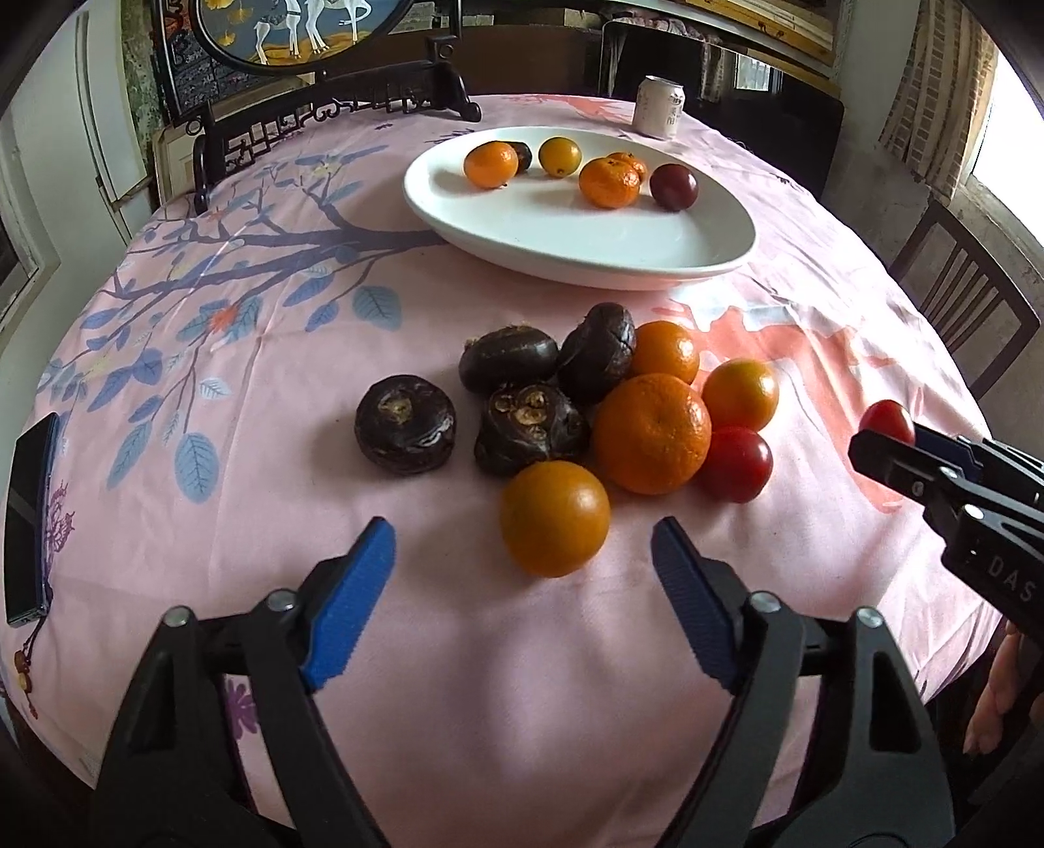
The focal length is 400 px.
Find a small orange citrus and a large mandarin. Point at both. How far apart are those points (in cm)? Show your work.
Small orange citrus: at (555, 519), depth ≈ 11.6 cm
Large mandarin: at (651, 434), depth ≈ 13.1 cm
Difference in the image plane ≈ 4.2 cm
Depth difference = 13.1 - 11.6 = 1.5 cm
Total distance = √(difference in the image plane² + depth difference²) = √(4.2² + 1.5²) = 4.5 cm
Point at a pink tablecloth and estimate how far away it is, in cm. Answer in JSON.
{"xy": [457, 705], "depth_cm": 10.4}
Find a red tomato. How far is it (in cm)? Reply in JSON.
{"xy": [736, 465], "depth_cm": 13.6}
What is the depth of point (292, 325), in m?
0.20
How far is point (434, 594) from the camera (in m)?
0.13
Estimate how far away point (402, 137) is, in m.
0.38
